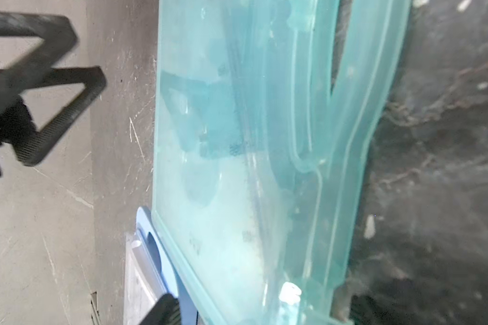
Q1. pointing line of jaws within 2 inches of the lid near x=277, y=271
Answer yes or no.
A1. Yes

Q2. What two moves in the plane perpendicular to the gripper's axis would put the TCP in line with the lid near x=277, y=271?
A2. Right 0.3 centimetres, down 2.1 centimetres

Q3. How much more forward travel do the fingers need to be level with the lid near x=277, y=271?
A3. Roughly 3.0 centimetres

